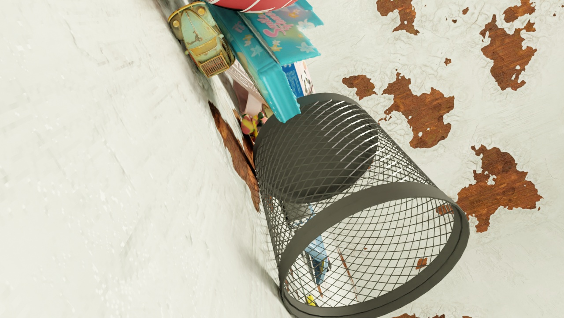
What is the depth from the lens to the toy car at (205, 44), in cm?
46.1
